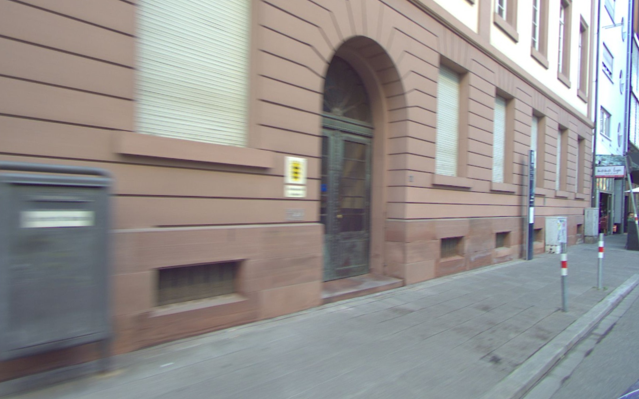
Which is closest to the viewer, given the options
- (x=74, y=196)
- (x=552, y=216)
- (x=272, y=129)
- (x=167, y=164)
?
(x=74, y=196)

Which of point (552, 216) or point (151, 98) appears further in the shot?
point (552, 216)

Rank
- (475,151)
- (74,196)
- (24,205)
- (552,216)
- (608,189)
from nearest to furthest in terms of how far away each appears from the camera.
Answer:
(24,205) < (74,196) < (475,151) < (552,216) < (608,189)

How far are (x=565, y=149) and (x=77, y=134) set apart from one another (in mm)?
15350

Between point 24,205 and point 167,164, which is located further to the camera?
point 167,164

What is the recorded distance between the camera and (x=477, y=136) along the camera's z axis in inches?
336

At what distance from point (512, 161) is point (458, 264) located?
390 cm

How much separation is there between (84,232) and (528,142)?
11.1 meters

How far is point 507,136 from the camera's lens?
10281mm

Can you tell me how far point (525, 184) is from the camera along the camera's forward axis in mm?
10675

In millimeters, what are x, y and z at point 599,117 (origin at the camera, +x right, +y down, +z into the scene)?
(12007, -3393, 16998)

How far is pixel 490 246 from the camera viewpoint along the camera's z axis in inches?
353

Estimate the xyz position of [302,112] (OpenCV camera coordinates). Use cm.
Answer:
(-22, -105, 489)

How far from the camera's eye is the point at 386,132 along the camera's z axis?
269 inches

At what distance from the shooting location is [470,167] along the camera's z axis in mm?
8301

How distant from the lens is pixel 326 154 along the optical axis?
6181 millimetres

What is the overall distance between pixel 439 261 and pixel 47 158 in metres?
6.27

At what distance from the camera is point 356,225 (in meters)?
7.58

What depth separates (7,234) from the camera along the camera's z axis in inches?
93.2

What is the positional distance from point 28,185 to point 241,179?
207cm

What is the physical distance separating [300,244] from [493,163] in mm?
6209

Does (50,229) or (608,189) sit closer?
(50,229)

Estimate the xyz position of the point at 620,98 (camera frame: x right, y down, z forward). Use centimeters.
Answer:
(1601, -515, 2112)
